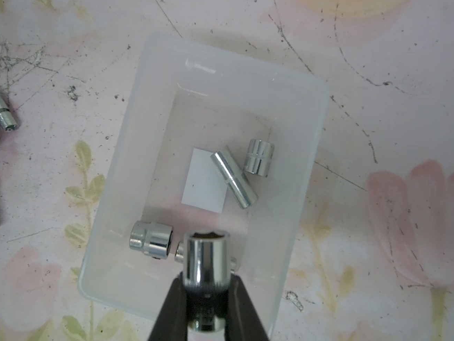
* **line length the short socket at pixel (259, 156) to the shiny steel socket at pixel (206, 258):** 0.12 m.
* **the long slim socket at pixel (233, 175) / the white label at pixel (204, 183) distance:** 0.03 m.
* **distance from camera to the shiny steel socket at pixel (206, 258):** 0.08 m.
* **sensor-to-stubby socket at pixel (152, 242) distance:** 0.17 m.
